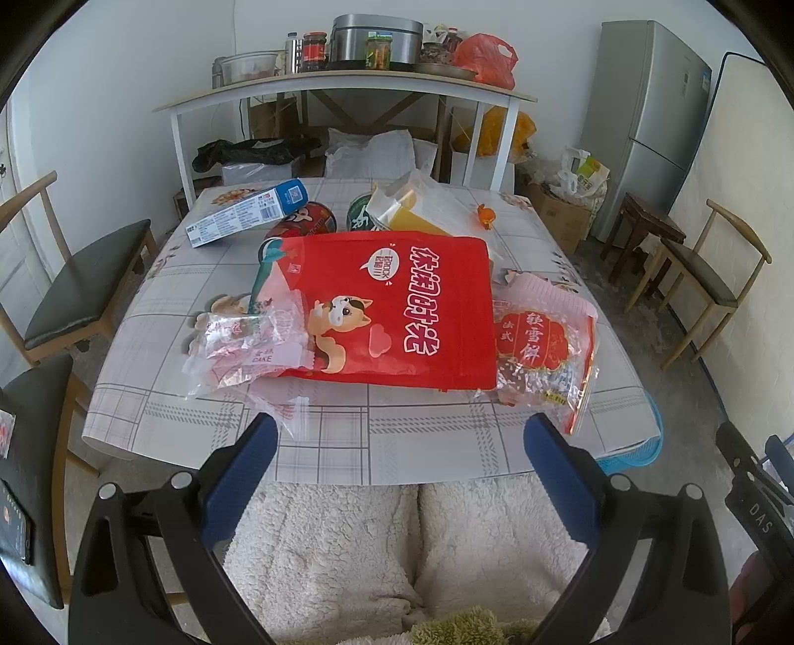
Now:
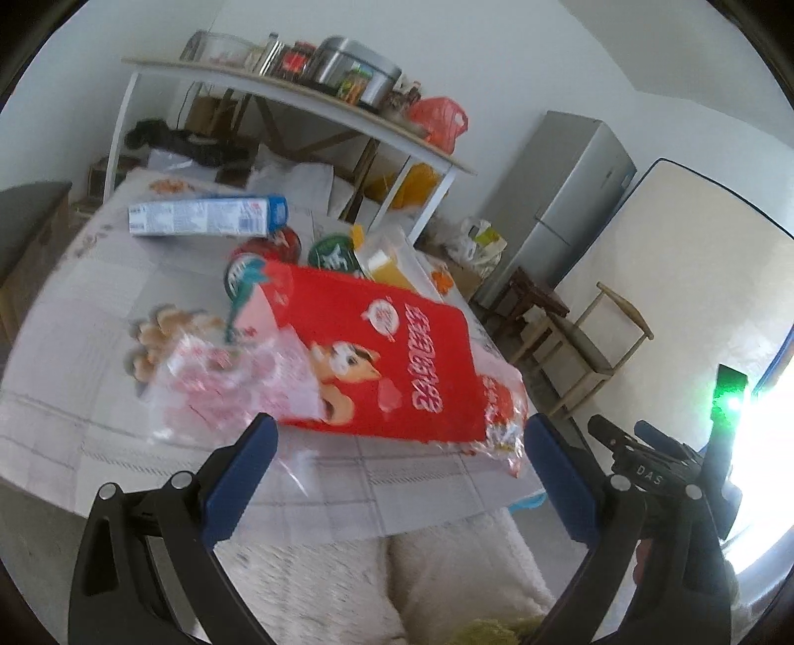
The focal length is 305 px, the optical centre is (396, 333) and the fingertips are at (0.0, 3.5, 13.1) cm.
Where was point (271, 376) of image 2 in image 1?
[271, 336]
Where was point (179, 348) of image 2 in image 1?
[208, 327]
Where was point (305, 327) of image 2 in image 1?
[311, 288]
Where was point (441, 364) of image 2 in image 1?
[445, 302]
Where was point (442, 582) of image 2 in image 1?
[461, 552]
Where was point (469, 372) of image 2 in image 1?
[483, 307]
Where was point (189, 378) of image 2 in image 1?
[215, 349]
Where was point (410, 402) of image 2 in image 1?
[401, 346]
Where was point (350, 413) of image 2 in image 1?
[343, 361]
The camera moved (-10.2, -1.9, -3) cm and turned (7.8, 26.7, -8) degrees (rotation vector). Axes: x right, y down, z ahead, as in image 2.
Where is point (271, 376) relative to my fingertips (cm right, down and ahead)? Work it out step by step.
Match in image 1: (271, 336)
Lens distortion: small
Without the rotation = (271, 336) rotated by (-7.8, -26.7, 8) degrees = (41, 351)
Shift in x = 41 − 271 = -230 px
Pixels from centre = 41 − 396 = -355 px
Depth = (focal length × move right − pixels from centre × move ahead) ÷ shift = (305 × (-10.2) − (-355) × (-3)) ÷ (-230) = (-3111 − 1065) ÷ (-230) = -4176 ÷ (-230) = 18.2 cm
Right of the camera ≈ -8.0 cm
Down from the camera ≈ 2.8 cm
From the fingertips = (right, down, depth) − fingertips = (-8.0, 2.8, 18.2) − (0.0, 3.5, 13.1) = (-8.0, -0.7, 5.1) cm
If I closed now, would that point be between the fingertips? no
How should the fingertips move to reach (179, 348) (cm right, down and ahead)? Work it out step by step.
Match in image 1: (208, 327)
Lens distortion: noticeable, but triangulation still works here
Without the rotation = (208, 327) rotated by (-7.8, -26.7, 8) degrees = (-97, 322)
Shift in x = -97 − 179 = -276 px
Pixels from centre = -97 − 396 = -493 px
Depth = (focal length × move right − pixels from centre × move ahead) ÷ shift = (305 × (-10.2) − (-493) × (-3)) ÷ (-276) = (-3111 − 1479) ÷ (-276) = -4590 ÷ (-276) = 16.6 cm
Right of the camera ≈ -14.5 cm
Down from the camera ≈ 1.0 cm
From the fingertips = (right, down, depth) − fingertips = (-14.5, 1.0, 16.6) − (0.0, 3.5, 13.1) = (-14.5, -2.5, 3.5) cm
If I closed now, would that point be between the fingertips? no
